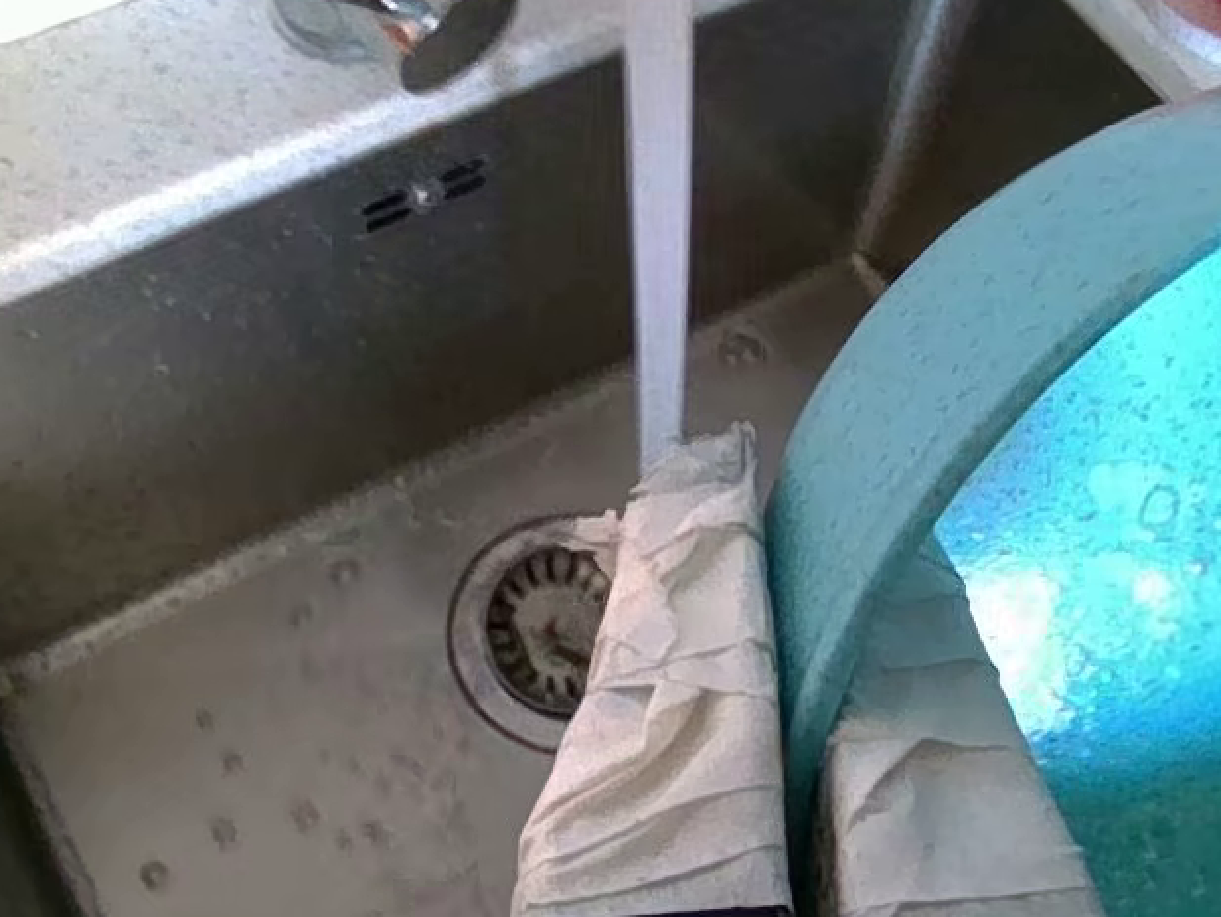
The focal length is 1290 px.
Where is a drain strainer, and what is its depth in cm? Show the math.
Position in the image: (534, 585)
Edges: (497, 727), (549, 520)
Span in pixels = sqrt((549 - 497)^2 + (727 - 520)^2) = 213 px
Real span: about 10.3 cm
Depth = focal length * real span / span in pixels = 1290 * 10.3 / 213 = 62.4 cm
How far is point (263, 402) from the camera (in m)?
0.51
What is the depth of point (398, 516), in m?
0.61
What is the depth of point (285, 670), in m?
0.57
